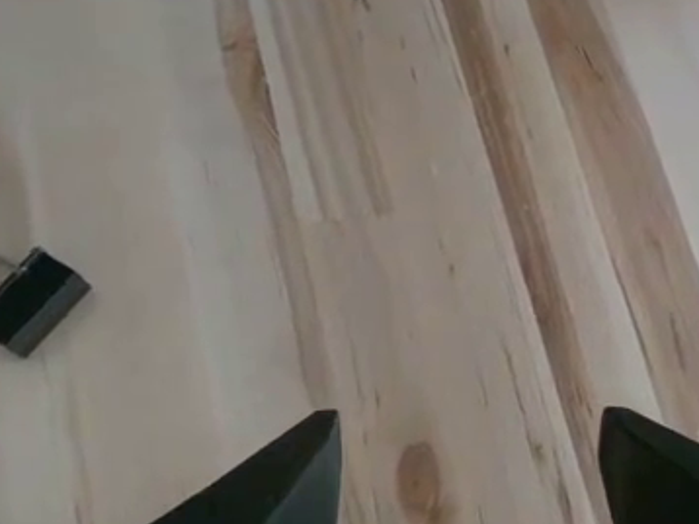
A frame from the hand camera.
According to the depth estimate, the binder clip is 8in from the camera.
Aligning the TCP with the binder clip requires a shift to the left.
